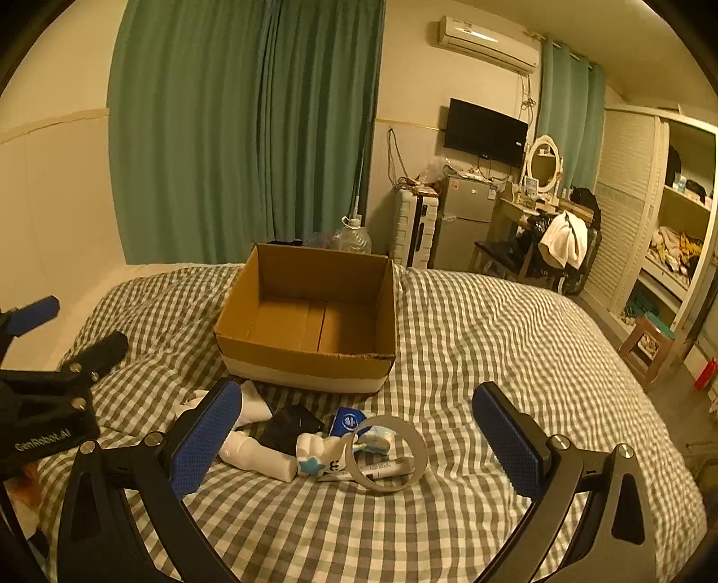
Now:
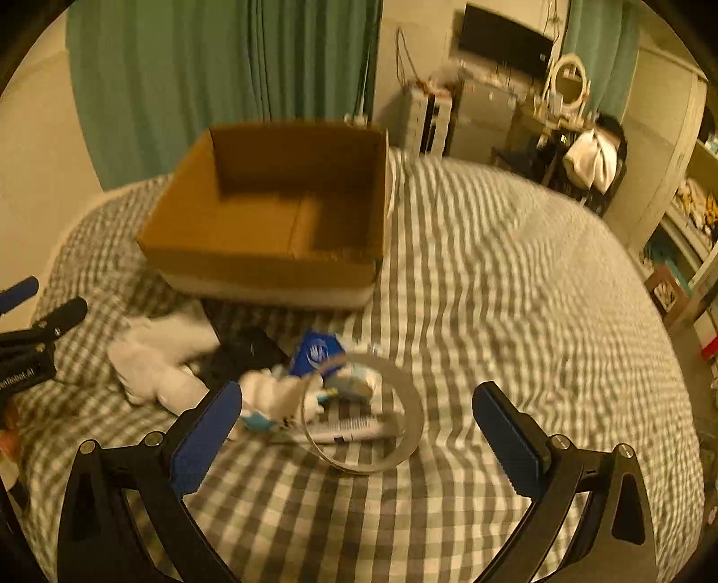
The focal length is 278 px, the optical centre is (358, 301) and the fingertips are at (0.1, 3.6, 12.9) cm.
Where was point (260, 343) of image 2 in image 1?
[303, 415]
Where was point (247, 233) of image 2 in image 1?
[284, 331]
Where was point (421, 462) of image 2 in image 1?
[428, 484]
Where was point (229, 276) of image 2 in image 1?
[278, 366]
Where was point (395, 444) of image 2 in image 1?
[408, 478]
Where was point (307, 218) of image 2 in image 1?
[331, 322]
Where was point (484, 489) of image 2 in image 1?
[473, 499]
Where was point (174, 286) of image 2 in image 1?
[231, 369]
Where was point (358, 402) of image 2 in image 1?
[379, 453]
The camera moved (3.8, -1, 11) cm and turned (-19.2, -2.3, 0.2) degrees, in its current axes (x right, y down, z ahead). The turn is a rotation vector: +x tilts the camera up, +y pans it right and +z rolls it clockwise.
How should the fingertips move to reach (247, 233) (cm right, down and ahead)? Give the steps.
In image 1: (284, 331)
Lens distortion: too large to triangulate
Depth by eye ≈ 32.1 cm
Right of the camera ≈ -14.0 cm
Down from the camera ≈ -8.5 cm
Offset = (right, down, depth) - fingertips = (-14.0, -8.5, 32.1) - (0.1, 3.6, 12.9) = (-14.1, -12.1, 19.2) cm
Between the fingers? no
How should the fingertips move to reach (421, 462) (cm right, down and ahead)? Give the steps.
In image 1: (428, 484)
Lens distortion: too large to triangulate
Depth by eye ≈ 15.9 cm
Right of the camera ≈ 4.2 cm
Down from the camera ≈ 10.7 cm
Offset = (right, down, depth) - fingertips = (4.2, 10.7, 15.9) - (0.1, 3.6, 12.9) = (4.1, 7.1, 3.0) cm
Between the fingers? no
